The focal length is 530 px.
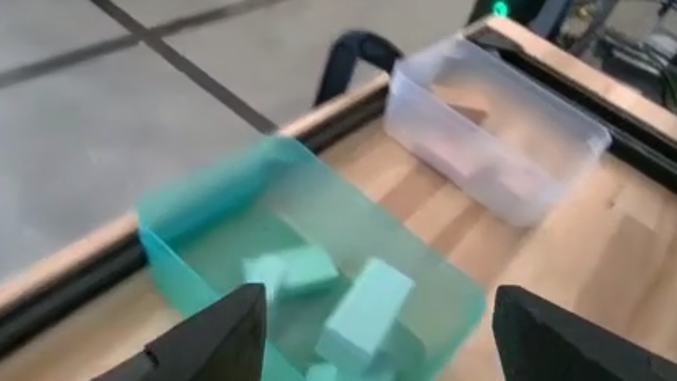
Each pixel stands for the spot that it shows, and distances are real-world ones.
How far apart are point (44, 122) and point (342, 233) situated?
1.471m

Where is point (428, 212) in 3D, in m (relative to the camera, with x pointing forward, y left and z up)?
(0.446, -0.077, -0.019)

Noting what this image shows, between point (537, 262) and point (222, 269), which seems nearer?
point (222, 269)

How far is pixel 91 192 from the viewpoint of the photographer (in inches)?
55.57

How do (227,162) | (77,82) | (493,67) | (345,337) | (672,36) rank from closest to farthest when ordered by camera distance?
1. (345,337)
2. (227,162)
3. (493,67)
4. (77,82)
5. (672,36)

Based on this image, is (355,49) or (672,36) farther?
(672,36)

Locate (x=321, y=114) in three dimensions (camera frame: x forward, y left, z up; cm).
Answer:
(48.5, 1.5, 6.8)

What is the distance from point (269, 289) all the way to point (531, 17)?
7.683ft

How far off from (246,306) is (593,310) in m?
0.399

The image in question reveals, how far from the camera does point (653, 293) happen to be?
44.6 cm

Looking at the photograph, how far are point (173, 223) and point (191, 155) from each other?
1.320m

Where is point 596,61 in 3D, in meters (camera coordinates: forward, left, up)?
(2.348, -1.142, 0.570)

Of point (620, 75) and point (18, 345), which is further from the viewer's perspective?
point (620, 75)

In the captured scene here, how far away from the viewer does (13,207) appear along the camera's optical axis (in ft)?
4.326

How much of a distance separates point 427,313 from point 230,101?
1.594 meters

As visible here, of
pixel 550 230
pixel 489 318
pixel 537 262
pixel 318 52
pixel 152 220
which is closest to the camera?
pixel 152 220

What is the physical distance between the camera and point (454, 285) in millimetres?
324

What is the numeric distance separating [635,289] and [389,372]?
275mm

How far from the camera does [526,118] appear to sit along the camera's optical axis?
547 millimetres

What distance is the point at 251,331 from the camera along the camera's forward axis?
91 mm

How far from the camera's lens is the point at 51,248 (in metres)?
1.259

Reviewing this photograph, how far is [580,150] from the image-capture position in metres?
0.511

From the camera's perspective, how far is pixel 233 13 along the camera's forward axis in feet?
7.416
